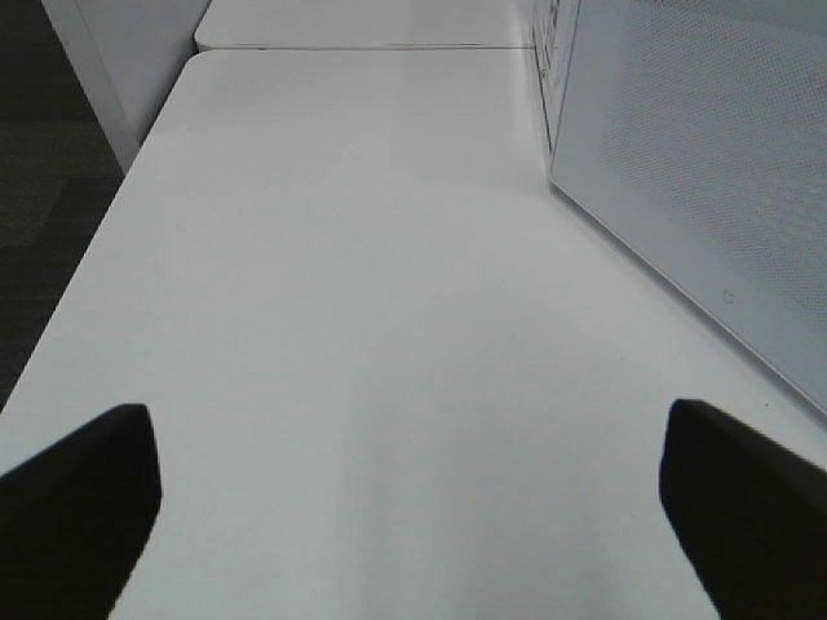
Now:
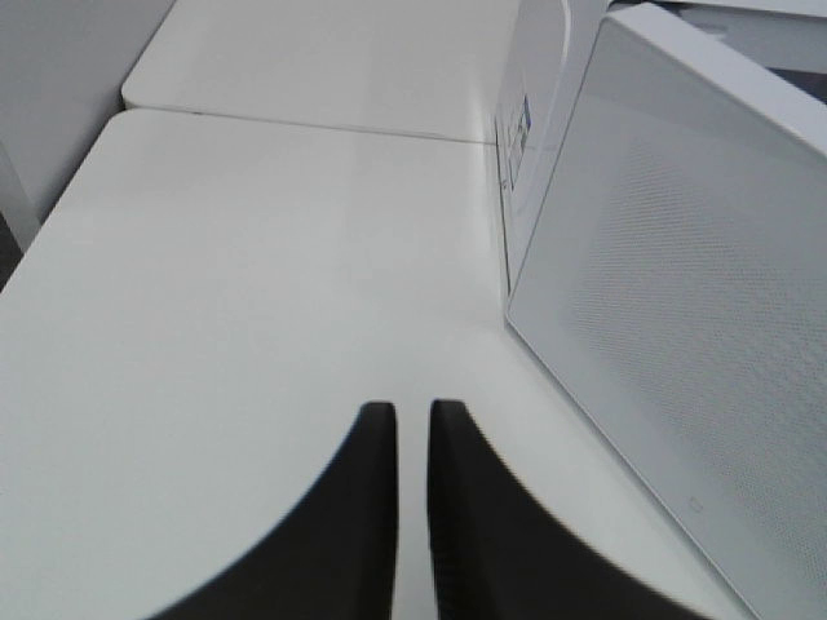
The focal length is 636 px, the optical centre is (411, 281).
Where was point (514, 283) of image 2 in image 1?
[554, 144]
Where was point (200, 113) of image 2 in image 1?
[264, 49]
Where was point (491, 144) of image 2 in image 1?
[530, 47]
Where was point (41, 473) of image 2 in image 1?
[165, 319]
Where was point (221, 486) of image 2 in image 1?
[310, 321]
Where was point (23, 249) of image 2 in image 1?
[125, 170]
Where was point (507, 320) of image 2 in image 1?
[551, 183]
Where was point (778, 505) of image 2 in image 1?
[797, 270]
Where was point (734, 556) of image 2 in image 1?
[767, 340]
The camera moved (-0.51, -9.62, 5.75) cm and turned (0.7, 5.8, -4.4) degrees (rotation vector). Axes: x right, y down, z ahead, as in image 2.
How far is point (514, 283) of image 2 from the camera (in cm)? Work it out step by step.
Same point in image 1: (554, 144)
Lens distortion: small
Without the rotation = (554, 144) rotated by (-0.7, -5.8, 4.4) degrees = (497, 163)
Disparity in y = 163 - 283 = -120 px
Pixels from centre = 163 - 281 = -118 px
Depth = (focal length * move down - pixels from centre * move ahead) / disparity = (636 * (-9.62) - (-118) * 5.75) / (-120) = (-6118.32 - (-678.5)) / (-120) = -5439.82 / (-120) = 45.3 cm
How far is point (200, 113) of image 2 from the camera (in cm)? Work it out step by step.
Same point in image 1: (264, 49)
Lens distortion: small
Without the rotation = (264, 49) rotated by (-0.7, -5.8, 4.4) degrees = (214, 38)
Disparity in y = 38 - 113 = -75 px
Pixels from centre = 38 - 281 = -243 px
Depth = (focal length * move down - pixels from centre * move ahead) / disparity = (636 * (-9.62) - (-243) * 5.75) / (-75) = (-6118.32 - (-1397.25)) / (-75) = -4721.07 / (-75) = 62.9 cm
